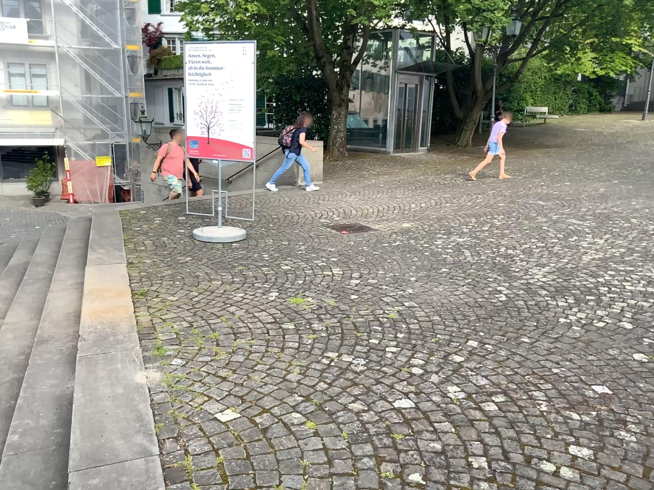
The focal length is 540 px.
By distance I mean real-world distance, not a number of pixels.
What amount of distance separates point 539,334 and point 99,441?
2929 millimetres

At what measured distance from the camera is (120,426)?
8.36ft

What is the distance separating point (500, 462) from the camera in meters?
2.38

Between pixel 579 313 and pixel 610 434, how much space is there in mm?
1763

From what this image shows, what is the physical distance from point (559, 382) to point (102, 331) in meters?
2.89

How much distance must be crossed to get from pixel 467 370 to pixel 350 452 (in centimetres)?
116

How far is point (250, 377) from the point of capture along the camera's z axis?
3.10m

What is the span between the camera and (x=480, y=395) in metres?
2.98

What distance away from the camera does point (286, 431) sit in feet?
8.48

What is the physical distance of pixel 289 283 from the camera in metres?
4.89

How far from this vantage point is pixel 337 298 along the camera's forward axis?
454 centimetres

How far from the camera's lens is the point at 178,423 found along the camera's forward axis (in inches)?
102

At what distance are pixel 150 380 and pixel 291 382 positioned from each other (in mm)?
775

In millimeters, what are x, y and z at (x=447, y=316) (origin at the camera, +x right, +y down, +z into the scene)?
(971, 552, 4215)

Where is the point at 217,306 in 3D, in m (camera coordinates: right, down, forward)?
(-0.81, 0.48, 4.25)

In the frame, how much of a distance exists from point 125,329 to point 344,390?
1.65 m

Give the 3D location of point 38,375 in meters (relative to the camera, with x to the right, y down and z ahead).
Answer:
(-1.74, 0.80, 3.35)

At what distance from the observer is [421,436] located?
256 centimetres
